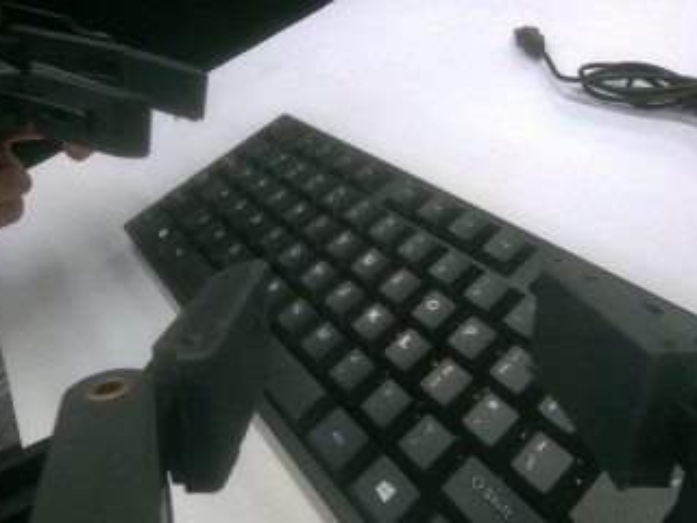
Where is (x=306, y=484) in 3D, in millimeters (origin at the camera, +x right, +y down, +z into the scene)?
(-15, 80, 169)

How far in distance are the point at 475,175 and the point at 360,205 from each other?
2.86 inches

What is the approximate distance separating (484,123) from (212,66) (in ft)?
1.092

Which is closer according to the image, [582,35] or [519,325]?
[519,325]

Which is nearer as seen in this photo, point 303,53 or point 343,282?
point 343,282

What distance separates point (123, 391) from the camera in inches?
2.56

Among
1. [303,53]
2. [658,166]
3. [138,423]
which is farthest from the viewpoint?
[303,53]

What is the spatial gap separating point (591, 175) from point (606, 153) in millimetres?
19

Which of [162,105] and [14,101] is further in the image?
[162,105]

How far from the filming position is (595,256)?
0.204m

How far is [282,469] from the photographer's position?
0.177 m

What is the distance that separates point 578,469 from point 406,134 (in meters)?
0.222

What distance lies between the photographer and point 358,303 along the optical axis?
7.59 inches

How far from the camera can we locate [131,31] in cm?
44.8

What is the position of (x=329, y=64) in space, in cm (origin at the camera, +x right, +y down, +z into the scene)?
(-1.5, -16.7, 39.9)

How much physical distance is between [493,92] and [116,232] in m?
0.263

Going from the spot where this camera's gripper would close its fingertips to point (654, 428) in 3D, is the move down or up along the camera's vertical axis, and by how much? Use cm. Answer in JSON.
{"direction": "down", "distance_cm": 1.8}

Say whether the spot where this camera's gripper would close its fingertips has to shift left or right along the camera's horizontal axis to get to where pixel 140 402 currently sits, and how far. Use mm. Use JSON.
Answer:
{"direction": "left", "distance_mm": 39}

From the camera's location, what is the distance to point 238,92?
16.03 inches

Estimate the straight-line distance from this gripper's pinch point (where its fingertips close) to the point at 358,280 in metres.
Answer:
0.092

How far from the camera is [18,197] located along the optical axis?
242 mm

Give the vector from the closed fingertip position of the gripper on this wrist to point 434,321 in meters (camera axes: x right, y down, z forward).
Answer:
(0.021, 0.016, 0.064)

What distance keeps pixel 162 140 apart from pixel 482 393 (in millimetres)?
330

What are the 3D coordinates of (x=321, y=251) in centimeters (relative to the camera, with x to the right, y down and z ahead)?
(-1.2, -0.5, 22.1)

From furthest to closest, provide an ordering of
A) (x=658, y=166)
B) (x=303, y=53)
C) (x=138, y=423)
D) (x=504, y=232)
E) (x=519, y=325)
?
(x=303, y=53) > (x=658, y=166) > (x=504, y=232) > (x=519, y=325) > (x=138, y=423)

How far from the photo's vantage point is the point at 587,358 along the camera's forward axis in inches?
3.18

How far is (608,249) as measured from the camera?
0.669 ft
